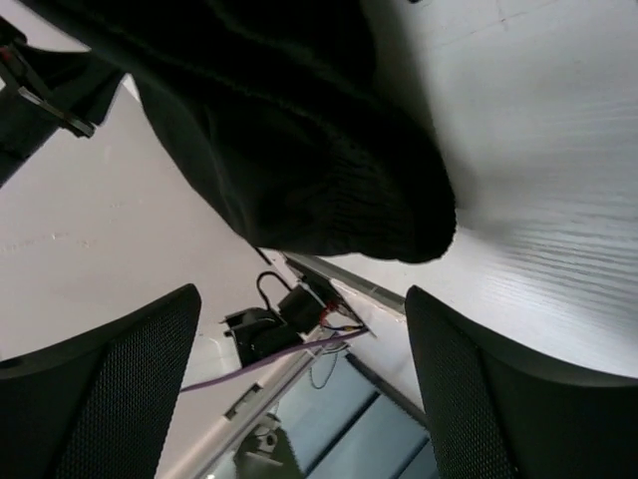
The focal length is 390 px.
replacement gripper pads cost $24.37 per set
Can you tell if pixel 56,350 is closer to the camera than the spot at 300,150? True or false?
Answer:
true
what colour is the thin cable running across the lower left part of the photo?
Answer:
the thin cable is purple.
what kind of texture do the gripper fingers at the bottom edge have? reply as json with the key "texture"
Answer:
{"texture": "ribbed"}
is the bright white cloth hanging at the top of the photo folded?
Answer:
the cloth at the top is actually black or very dark, not bright white, and it does look folded.
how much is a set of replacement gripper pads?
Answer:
$24.37 per set
